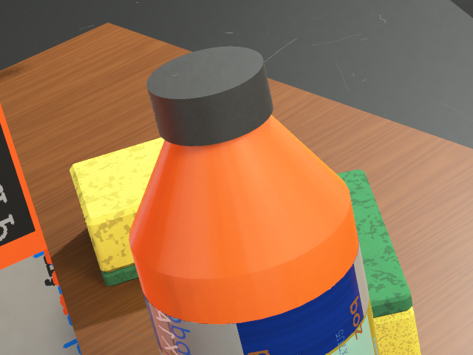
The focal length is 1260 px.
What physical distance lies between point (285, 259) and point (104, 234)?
192mm

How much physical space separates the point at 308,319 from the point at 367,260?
98mm

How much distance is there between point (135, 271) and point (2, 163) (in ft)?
0.571

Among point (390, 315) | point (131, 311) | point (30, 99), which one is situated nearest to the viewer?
point (390, 315)

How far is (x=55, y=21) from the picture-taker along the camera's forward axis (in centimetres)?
80.2

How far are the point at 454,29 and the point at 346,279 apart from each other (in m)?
0.360

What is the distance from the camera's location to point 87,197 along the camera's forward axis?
0.505 metres

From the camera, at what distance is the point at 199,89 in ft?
1.008

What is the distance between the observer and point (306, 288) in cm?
31.6

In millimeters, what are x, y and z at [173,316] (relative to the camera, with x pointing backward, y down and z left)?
(-324, 36, 16)

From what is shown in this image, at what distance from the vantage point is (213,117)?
306 millimetres

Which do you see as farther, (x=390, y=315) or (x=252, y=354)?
(x=390, y=315)

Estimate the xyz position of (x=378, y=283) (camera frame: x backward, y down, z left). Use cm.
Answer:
(-40.1, 3.4, -4.5)

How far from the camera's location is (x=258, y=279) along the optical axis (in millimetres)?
310

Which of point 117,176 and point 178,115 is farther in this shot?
point 117,176

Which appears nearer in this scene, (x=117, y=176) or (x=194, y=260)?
(x=194, y=260)

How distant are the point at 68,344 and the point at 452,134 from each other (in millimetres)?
254

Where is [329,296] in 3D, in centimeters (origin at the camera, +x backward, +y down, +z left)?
(-32.2, 3.0, -2.4)

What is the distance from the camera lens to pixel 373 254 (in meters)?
0.417

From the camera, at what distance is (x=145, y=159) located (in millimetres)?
525

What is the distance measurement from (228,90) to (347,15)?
41.6cm

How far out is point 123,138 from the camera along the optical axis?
62.2 cm

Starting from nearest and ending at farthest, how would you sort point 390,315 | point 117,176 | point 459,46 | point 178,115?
point 178,115 → point 390,315 → point 117,176 → point 459,46
